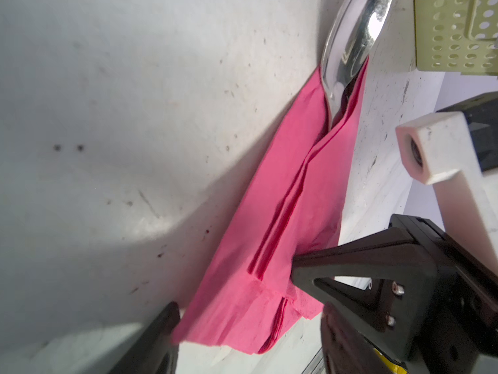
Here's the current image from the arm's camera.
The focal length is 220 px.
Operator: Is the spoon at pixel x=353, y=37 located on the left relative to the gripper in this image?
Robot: No.
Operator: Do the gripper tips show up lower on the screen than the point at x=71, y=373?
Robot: No.
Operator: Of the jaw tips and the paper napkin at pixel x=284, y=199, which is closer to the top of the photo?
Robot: The paper napkin at pixel x=284, y=199.
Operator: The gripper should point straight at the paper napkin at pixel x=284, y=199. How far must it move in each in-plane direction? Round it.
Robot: 2 centimeters right, 3 centimeters up.
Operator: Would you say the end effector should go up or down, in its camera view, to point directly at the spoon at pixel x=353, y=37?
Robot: Up.
